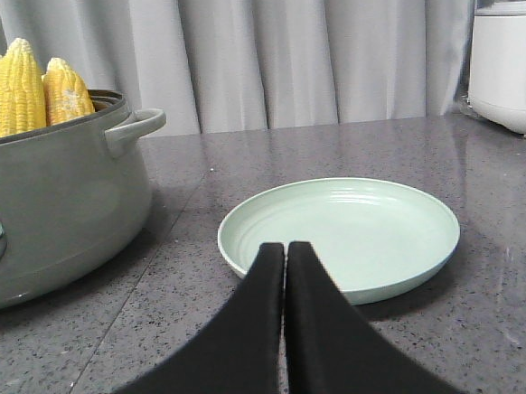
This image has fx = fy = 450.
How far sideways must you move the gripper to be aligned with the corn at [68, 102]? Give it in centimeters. Left by 20.4 centimeters.
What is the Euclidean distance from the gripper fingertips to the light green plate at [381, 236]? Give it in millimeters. 285 millimeters.
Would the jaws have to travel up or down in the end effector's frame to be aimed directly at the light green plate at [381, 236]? Down.
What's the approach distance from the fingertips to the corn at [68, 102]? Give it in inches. 12.7 inches.
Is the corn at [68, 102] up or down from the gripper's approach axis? Down.
